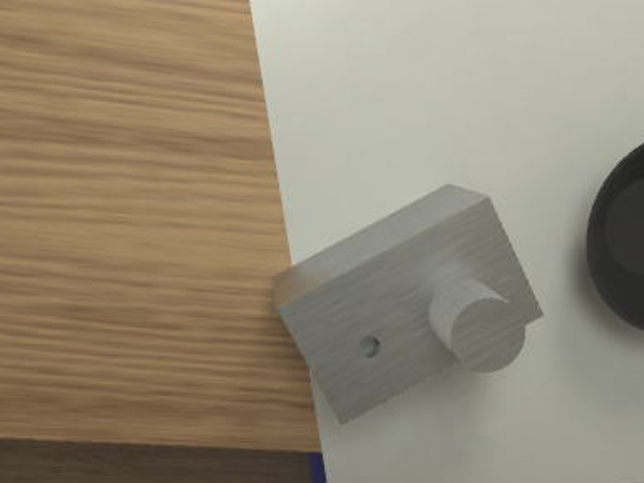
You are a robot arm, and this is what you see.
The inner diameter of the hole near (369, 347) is 1.1 cm.
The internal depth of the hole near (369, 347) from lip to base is 1.5 cm.
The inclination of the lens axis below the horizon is 79 deg.
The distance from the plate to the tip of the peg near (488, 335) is 4.0 cm.
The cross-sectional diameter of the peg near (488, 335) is 3.6 cm.
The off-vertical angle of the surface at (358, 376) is 90 deg.
